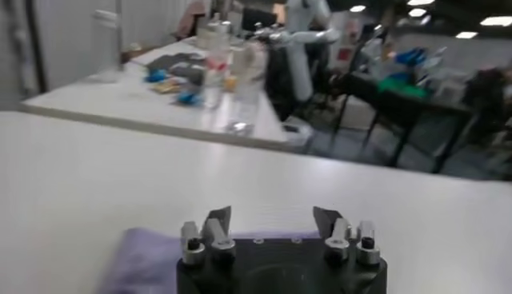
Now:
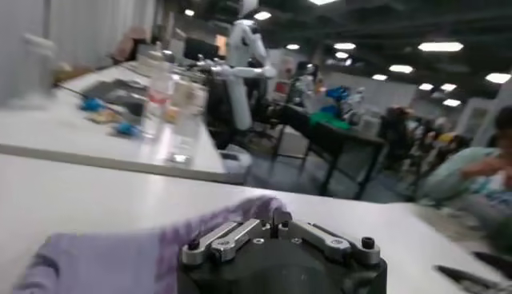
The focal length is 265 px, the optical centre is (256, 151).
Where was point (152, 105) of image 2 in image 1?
[211, 72]
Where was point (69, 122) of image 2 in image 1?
[136, 93]
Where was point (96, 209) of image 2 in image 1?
[159, 175]
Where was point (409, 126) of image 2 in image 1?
[506, 92]
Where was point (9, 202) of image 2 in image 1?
[84, 165]
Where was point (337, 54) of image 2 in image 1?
[411, 12]
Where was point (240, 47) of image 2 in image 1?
[300, 10]
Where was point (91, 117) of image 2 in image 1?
[155, 88]
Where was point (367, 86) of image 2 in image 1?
[449, 47]
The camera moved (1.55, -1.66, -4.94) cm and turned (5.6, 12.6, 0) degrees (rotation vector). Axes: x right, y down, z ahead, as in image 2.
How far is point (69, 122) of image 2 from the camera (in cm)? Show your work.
Same point in image 1: (136, 93)
Lens distortion: small
Corrected for the turn = (136, 93) rotated by (-5.6, -12.6, 0) degrees = (60, 114)
Shift in x = 60 − 69 = -9 px, too small to triangulate
Depth ≈ 72.3 cm
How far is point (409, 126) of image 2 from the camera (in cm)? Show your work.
Same point in image 1: (506, 92)
Lens distortion: small
Corrected for the turn = (506, 92) rotated by (-5.6, -12.6, 0) degrees = (411, 126)
Shift in x = 411 − 409 = 2 px, too small to triangulate
Depth ≈ 443.2 cm
